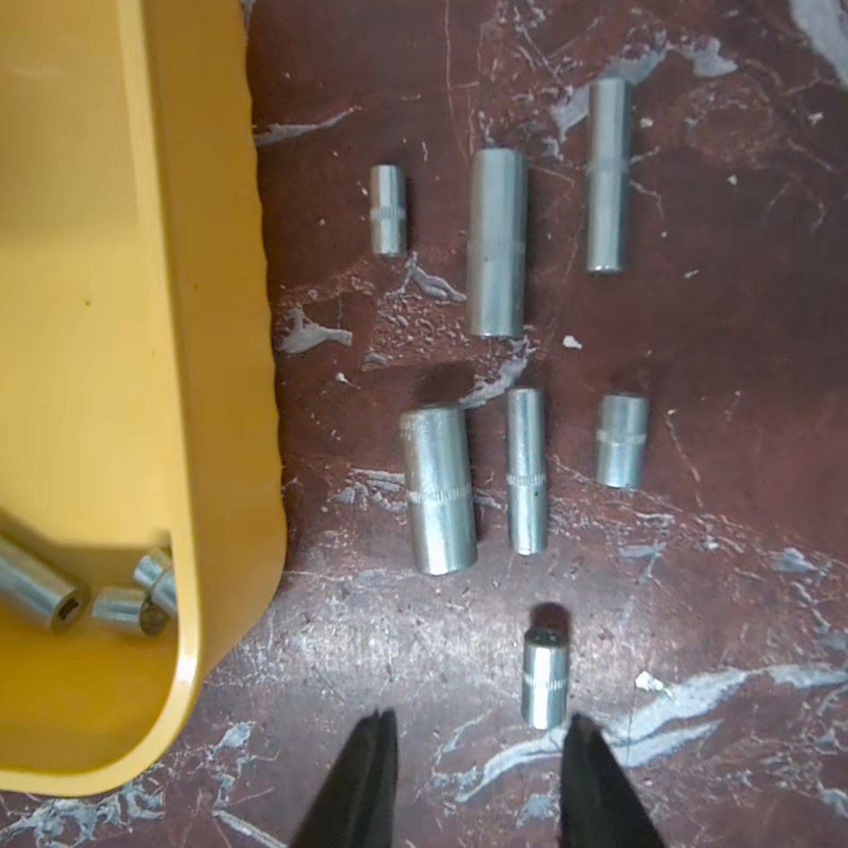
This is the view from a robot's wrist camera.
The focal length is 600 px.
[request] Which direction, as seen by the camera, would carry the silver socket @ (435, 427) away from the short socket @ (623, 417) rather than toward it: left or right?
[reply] left
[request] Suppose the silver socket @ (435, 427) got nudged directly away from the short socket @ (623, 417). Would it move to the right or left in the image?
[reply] left
